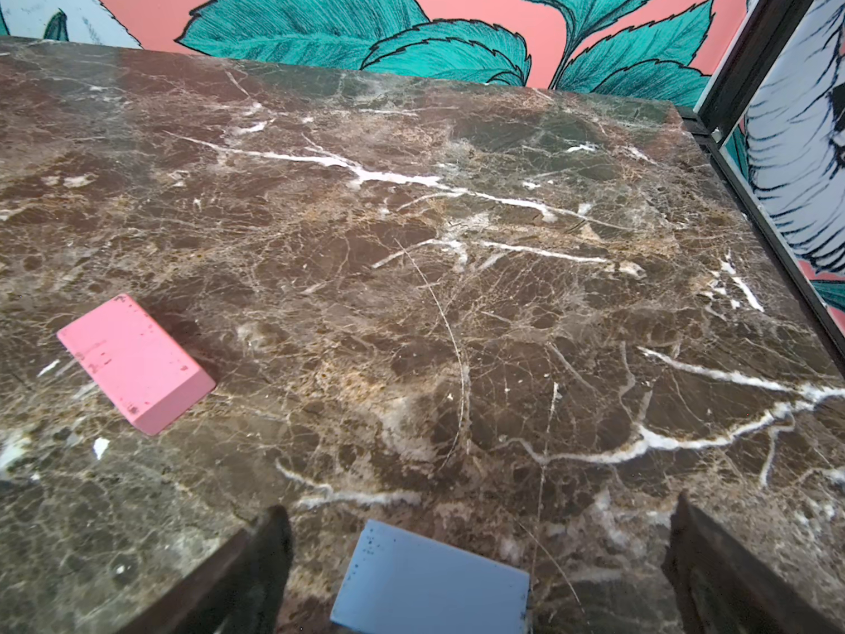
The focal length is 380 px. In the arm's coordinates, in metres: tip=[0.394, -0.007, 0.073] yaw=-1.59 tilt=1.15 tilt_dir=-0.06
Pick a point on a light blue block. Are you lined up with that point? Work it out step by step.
Light blue block: at (417, 586)
Spot straight below the gripper: (465, 555)
Offset right in the image ≈ -0.016 m
Offset up in the image ≈ -0.009 m
Image right, in the arm's axes = (cos(yaw), sin(yaw)) = (cos(-1.59), sin(-1.59)) = (-0.019, -1.000)
Image up, in the arm's axes = (-sin(yaw), cos(yaw)) = (1.000, -0.019)
Move = offset right · image right + offset up · image up = -0.016 · (-0.019, -1.000) + (-0.009) · (1.000, -0.019) = (-0.009, 0.016) m
Target = tip + move = (0.394, -0.007) + (-0.009, 0.016) = (0.385, 0.009) m
Distance to move = √((-0.009)² + 0.016²) = 0.018 m
Lined up (within 0.02 m)? 0.018 < 0.02, so yes
